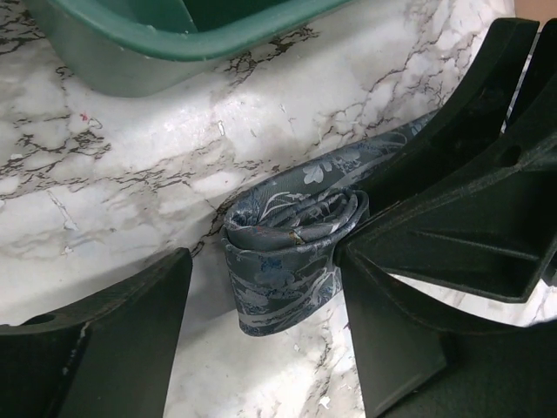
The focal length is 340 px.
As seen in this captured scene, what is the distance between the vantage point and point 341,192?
0.17 metres

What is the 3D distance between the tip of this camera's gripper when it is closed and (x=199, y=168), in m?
0.05

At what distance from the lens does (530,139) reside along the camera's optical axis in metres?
0.11

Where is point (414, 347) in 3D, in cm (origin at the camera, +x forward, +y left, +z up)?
(6.7, -2.6, -2.7)

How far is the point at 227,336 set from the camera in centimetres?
16.8

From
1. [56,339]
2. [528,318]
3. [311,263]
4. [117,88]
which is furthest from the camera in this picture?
[528,318]

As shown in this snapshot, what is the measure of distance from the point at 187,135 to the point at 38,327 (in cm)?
10.4

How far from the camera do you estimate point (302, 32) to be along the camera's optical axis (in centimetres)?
17.8

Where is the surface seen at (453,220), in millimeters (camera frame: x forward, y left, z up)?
(138, -70, -3)

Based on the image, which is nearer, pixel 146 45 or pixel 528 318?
pixel 146 45

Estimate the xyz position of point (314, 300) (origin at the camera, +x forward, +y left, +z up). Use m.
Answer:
(0.156, -0.015, -0.040)

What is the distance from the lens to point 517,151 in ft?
0.38

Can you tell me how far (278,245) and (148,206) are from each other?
0.06 metres

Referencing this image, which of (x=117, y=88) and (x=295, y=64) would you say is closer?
(x=117, y=88)

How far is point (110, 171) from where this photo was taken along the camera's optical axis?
137mm

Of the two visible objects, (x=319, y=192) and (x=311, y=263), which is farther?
(x=319, y=192)

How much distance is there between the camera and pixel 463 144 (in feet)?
0.53

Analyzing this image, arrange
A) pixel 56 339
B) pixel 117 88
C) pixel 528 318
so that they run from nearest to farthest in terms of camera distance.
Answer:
pixel 56 339 → pixel 117 88 → pixel 528 318

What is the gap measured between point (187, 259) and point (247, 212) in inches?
1.38

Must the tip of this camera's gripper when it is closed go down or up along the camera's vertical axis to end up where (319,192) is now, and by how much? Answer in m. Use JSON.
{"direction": "up", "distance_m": 0.030}

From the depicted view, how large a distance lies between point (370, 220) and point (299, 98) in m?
0.07

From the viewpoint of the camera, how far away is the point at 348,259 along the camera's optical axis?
13.2cm

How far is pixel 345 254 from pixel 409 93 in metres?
0.14

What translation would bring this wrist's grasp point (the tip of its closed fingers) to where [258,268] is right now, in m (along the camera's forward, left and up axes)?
(-0.011, 0.003, -0.004)

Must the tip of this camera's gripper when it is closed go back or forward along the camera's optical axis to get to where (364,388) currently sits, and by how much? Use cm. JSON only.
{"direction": "back", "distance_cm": 4.1}

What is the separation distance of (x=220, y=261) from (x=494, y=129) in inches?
5.64

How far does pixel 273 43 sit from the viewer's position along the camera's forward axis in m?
0.17
